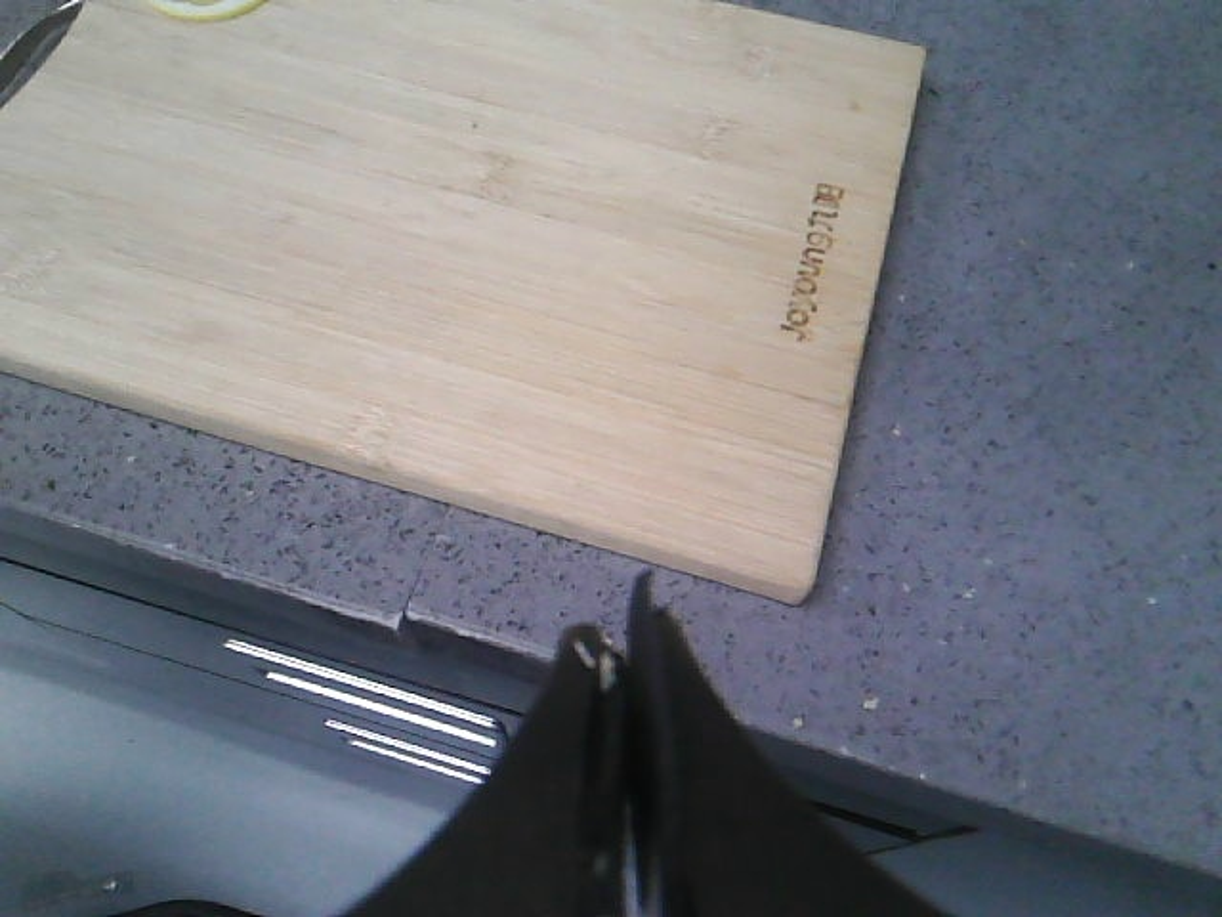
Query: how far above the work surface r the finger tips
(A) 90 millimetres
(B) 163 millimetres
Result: (B) 163 millimetres
